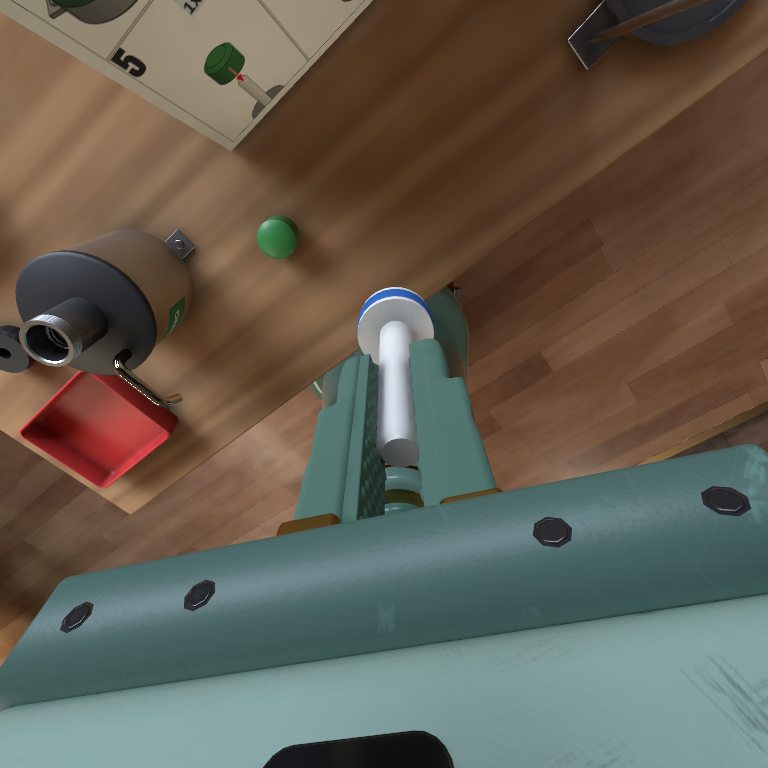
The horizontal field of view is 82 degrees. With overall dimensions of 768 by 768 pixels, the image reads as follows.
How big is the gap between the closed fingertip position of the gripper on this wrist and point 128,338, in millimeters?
361

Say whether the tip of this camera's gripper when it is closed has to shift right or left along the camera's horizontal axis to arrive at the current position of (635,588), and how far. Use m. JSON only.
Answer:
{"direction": "right", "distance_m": 0.023}

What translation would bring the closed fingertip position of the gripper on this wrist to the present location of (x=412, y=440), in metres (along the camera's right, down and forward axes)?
(0.003, 0.019, -0.038)

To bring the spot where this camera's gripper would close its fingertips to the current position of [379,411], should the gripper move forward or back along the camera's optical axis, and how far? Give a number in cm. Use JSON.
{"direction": "back", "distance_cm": 2.5}

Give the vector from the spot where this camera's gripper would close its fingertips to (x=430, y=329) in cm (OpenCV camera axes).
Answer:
(1.5, -1.8, 2.7)

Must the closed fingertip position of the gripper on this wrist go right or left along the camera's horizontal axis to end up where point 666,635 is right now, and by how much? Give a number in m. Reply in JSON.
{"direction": "right", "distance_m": 0.023}

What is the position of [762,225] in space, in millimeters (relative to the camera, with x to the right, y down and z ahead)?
(1058, -443, 1222)

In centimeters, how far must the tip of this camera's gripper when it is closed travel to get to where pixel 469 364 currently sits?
133.5

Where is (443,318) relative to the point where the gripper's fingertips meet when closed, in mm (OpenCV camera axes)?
(145, -160, 944)

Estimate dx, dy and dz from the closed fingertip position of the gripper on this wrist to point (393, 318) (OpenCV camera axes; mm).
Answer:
(-1, -22, 24)

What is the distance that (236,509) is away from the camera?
181.8cm

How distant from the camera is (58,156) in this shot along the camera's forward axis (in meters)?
0.44

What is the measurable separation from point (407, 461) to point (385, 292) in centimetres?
8.5

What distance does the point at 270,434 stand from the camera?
5.299 ft

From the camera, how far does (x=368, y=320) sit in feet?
0.58

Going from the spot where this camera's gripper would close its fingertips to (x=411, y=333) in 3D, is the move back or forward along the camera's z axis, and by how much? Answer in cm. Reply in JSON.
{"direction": "forward", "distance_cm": 2.8}

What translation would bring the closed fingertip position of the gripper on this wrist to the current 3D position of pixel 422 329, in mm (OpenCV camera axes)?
(11, -18, 27)

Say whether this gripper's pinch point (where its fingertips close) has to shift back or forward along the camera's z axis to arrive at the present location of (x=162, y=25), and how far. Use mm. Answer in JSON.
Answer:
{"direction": "forward", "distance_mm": 141}
